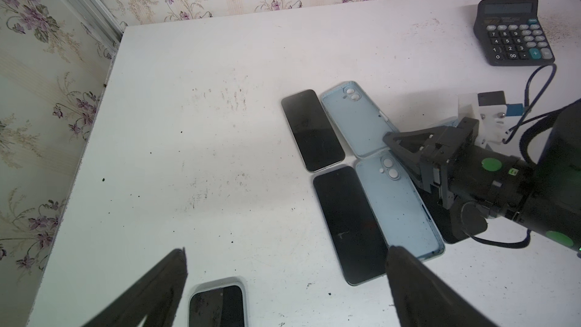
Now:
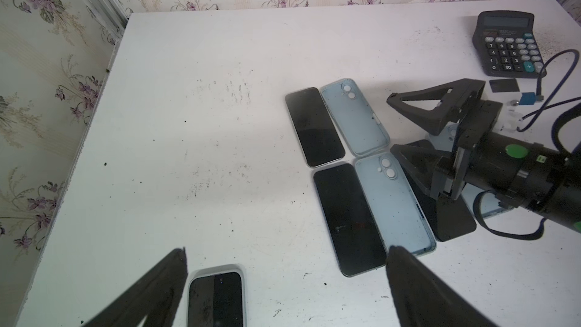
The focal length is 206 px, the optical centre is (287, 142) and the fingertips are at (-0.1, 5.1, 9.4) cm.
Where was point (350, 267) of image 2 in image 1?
[355, 275]
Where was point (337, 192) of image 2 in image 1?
[338, 197]
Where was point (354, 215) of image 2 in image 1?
[357, 220]
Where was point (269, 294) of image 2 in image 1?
[272, 307]
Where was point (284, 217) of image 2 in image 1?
[284, 226]
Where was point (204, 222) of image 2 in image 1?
[203, 234]
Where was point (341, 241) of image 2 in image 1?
[344, 248]
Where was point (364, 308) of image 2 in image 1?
[371, 318]
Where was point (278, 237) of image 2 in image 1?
[279, 246]
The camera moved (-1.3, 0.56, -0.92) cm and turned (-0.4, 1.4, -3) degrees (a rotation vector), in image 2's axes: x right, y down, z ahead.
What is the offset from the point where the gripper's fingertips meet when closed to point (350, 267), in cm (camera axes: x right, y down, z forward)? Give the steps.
Match in image 1: (355, 275)
Lens distortion: small
Without the rotation = (355, 275) rotated by (0.4, -1.4, 3) degrees = (342, 275)
Disparity in x = 342 - 350 = -8 px, too small to triangulate
Depth by eye ≈ 28.9 cm
Right of the camera ≈ 8.9 cm
Down from the camera ≈ 16.4 cm
Offset = (right, down, depth) - fingertips = (8.9, 16.4, 28.9) - (-0.1, 5.1, 9.4) = (9.0, 11.3, 19.5) cm
Would closing now pinch that exact spot? no
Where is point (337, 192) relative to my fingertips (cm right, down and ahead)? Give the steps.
Match in image 1: (338, 197)
Lens distortion: small
Without the rotation = (338, 197) rotated by (0.4, -1.4, 3) degrees = (330, 198)
Disparity in x = 330 - 337 = -7 px, too small to triangulate
Depth by eye ≈ 32.9 cm
Right of the camera ≈ 8.0 cm
Down from the camera ≈ 7.6 cm
Offset = (right, down, depth) - fingertips = (8.0, 7.6, 32.9) - (-0.1, 5.1, 9.4) = (8.1, 2.5, 23.5) cm
Would closing now pinch that exact spot? no
